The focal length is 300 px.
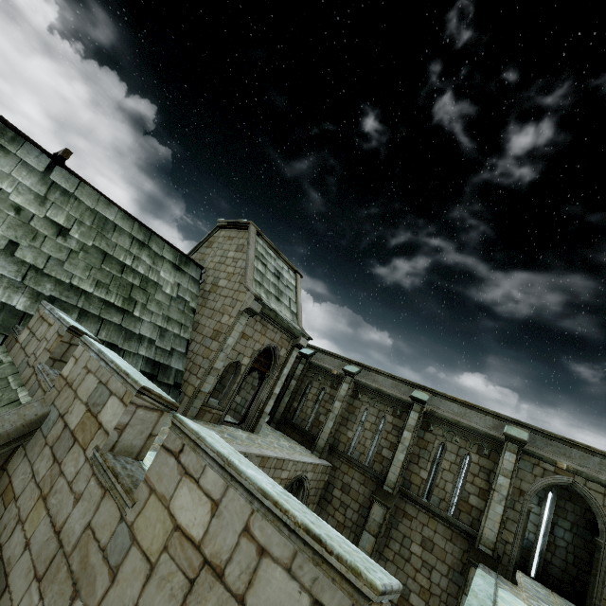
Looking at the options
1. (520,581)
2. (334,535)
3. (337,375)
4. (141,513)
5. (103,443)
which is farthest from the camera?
(337,375)

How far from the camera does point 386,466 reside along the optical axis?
1380cm

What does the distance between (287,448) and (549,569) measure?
1136cm

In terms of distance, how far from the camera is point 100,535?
2996 mm

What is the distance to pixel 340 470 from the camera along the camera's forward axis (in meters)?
14.7

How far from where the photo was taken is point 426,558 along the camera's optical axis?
1165 cm

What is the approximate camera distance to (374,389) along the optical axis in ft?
50.5

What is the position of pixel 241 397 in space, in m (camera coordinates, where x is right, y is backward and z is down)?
(-2.97, -14.76, 4.59)

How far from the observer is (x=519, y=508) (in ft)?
35.7

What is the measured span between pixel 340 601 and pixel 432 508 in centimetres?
1315

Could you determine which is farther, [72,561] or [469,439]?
[469,439]

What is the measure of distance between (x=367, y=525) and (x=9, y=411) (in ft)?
42.7

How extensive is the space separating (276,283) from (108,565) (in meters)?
12.2

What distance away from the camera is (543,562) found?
12.2 m

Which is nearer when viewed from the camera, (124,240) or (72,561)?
(72,561)

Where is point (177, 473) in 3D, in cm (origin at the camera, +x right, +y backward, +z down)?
(-119, -287, 162)

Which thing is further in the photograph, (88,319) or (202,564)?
(88,319)

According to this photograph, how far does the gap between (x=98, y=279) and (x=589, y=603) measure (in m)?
18.2

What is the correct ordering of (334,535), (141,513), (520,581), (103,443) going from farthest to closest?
(520,581), (103,443), (141,513), (334,535)

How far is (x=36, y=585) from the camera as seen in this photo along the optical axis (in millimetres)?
3121

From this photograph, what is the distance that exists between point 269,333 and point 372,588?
11370 mm

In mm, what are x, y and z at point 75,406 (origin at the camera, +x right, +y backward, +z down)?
(-3253, -4328, 1481)

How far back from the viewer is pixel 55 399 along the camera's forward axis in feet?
15.4
